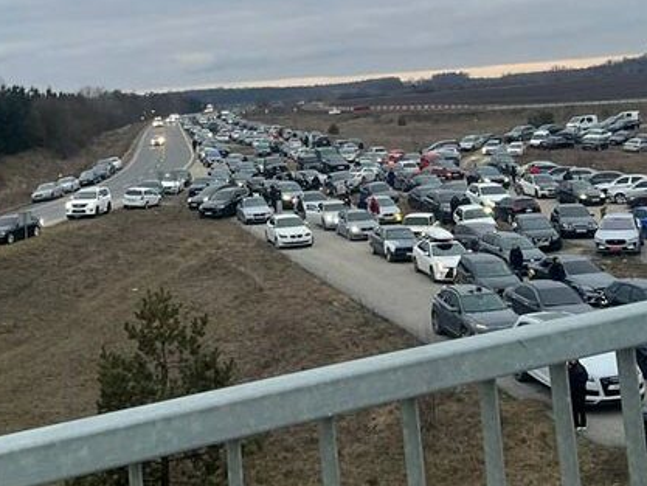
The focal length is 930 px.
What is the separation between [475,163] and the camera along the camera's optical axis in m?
78.7

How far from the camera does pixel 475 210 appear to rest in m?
43.0

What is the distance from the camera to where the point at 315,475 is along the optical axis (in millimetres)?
16228

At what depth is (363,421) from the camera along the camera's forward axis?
28.1 ft

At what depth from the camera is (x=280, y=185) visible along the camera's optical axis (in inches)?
2345

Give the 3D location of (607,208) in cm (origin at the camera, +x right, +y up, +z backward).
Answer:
(1485, 178, -4889)

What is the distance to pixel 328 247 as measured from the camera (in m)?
43.7

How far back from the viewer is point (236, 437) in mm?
2063

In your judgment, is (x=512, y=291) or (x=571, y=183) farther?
(x=571, y=183)

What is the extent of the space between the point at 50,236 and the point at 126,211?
1043 centimetres

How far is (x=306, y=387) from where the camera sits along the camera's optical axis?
83.9 inches

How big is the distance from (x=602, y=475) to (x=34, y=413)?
63.8 ft

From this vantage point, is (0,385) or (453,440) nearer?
(453,440)

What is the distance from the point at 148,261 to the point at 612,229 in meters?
21.0

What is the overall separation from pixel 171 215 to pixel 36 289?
682 inches

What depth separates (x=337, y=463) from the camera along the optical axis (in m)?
2.19

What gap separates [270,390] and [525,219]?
3784 centimetres

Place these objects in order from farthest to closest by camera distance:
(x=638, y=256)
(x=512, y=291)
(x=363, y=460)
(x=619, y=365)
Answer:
(x=638, y=256) > (x=512, y=291) > (x=363, y=460) > (x=619, y=365)

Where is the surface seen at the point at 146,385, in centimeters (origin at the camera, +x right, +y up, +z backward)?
(-320, -259, -1680)

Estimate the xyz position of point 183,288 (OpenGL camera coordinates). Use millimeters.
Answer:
(-5692, -1835, -37865)

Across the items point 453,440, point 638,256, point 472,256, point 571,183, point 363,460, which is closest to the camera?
point 363,460

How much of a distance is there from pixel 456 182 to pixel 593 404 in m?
57.8

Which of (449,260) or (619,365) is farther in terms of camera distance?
(449,260)
